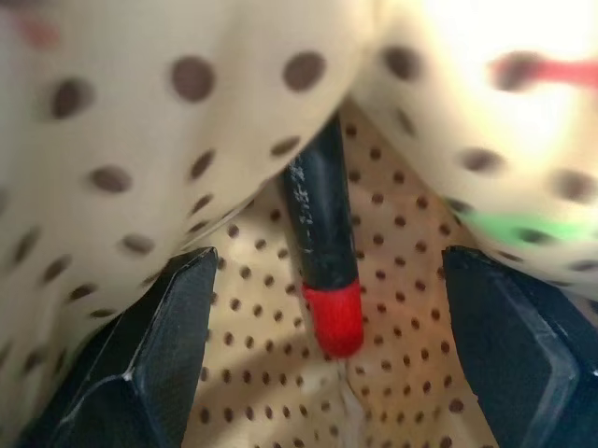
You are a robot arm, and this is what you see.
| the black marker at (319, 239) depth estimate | 4.0 in |
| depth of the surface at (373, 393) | 5.1 in |
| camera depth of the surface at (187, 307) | 3.1 in |
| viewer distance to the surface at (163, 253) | 2.6 in |
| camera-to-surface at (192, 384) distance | 3.3 in |
